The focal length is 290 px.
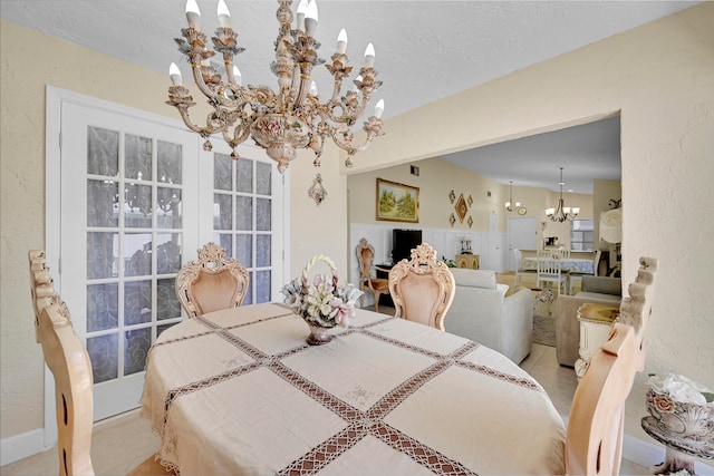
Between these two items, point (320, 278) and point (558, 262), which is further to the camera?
point (558, 262)

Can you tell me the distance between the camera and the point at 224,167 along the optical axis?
2.64 m

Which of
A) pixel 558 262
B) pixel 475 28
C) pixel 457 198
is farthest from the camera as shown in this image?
pixel 457 198

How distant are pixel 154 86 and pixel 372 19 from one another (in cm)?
172

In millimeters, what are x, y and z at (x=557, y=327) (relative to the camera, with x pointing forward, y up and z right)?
(2822, -861, 1933)

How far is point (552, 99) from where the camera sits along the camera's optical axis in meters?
1.97

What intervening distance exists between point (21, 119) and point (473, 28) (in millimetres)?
2738

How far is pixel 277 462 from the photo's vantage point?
0.64 meters

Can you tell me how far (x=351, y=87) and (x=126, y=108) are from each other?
5.51ft

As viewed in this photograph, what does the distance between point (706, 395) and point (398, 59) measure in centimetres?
246

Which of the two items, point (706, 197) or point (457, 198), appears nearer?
point (706, 197)

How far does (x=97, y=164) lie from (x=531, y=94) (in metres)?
3.08

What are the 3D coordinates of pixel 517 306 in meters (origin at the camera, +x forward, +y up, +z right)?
(2.75, -0.64, 1.51)

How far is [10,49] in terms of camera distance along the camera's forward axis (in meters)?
1.71

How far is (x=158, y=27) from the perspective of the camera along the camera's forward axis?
172cm

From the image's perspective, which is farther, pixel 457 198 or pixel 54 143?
pixel 457 198

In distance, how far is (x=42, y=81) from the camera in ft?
5.94

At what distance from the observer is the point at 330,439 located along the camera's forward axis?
0.70 meters

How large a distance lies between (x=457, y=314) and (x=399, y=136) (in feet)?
6.01

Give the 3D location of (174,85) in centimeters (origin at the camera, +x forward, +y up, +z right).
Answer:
(128, 67, -80)

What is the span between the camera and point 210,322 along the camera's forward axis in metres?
1.62

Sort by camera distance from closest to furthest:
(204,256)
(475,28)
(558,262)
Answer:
(475,28), (204,256), (558,262)

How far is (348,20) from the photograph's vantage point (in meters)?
1.65
